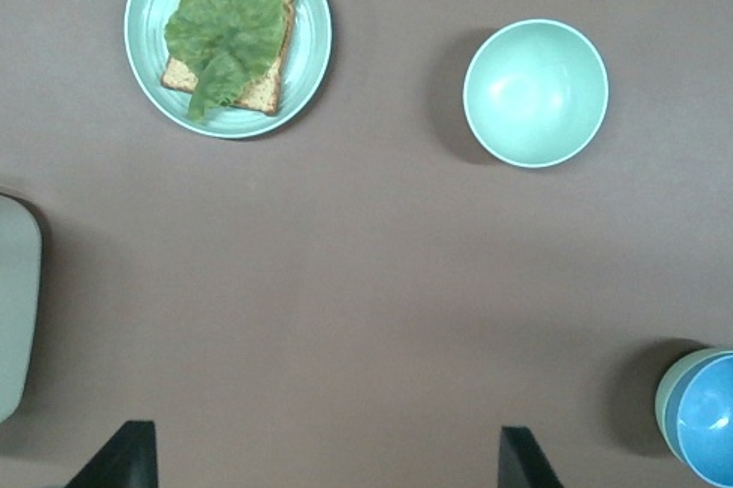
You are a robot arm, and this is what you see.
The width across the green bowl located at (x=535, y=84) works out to 13.3 cm.
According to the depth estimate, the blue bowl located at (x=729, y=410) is 61.9 cm from the camera.
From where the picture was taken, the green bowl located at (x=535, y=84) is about 57.9 cm away.
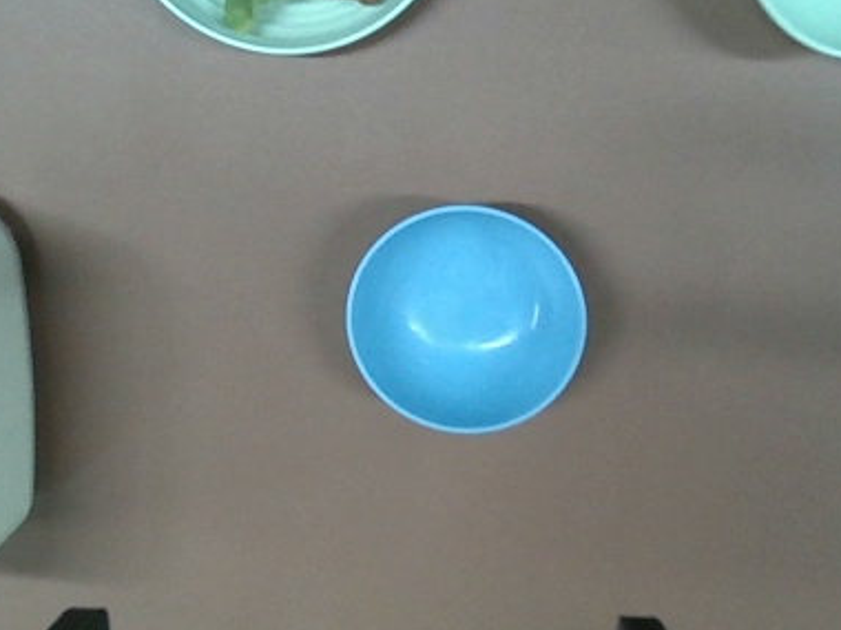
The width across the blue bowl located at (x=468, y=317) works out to 13.8 cm.
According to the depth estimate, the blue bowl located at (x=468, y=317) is 52.9 cm from the camera.
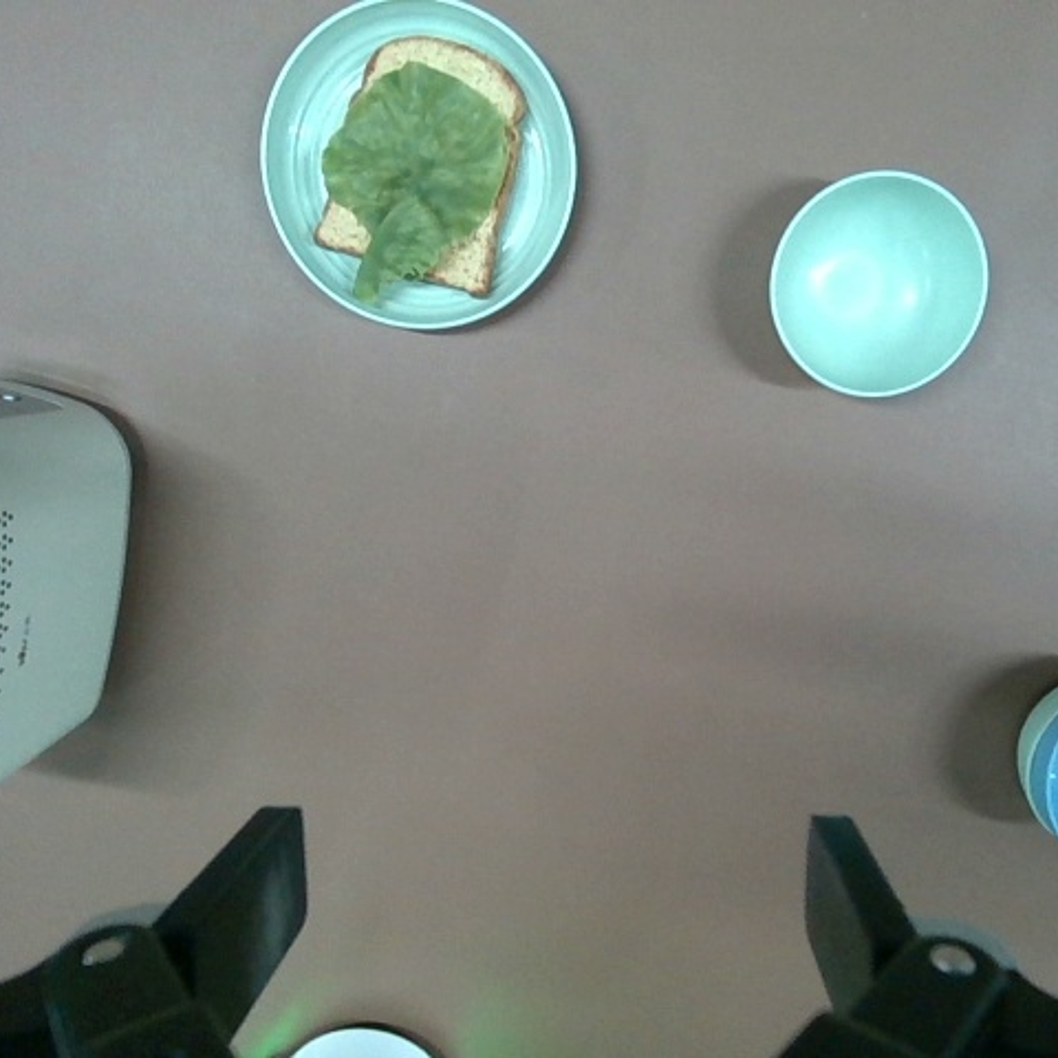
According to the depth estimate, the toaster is 47.3 cm from the camera.
